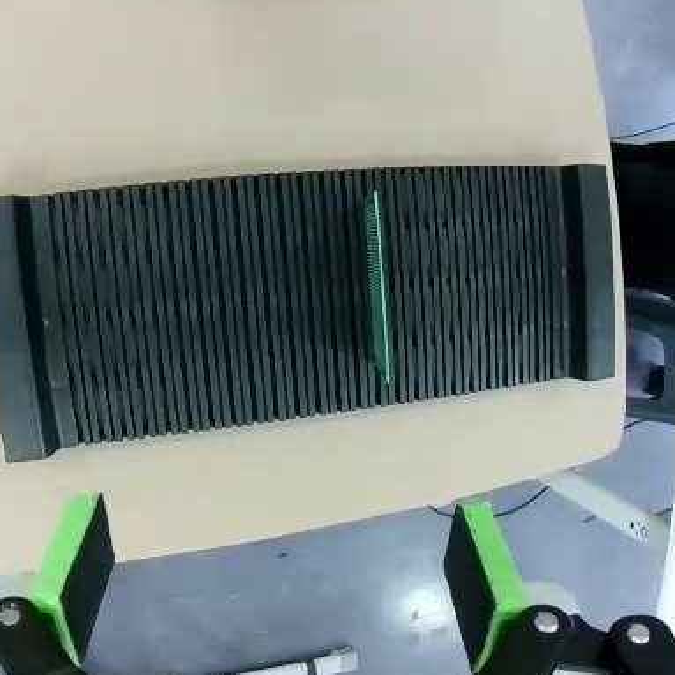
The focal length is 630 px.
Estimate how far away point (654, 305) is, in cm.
122.4
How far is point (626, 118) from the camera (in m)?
1.491
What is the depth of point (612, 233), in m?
0.474
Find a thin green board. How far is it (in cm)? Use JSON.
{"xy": [370, 210], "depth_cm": 40.5}
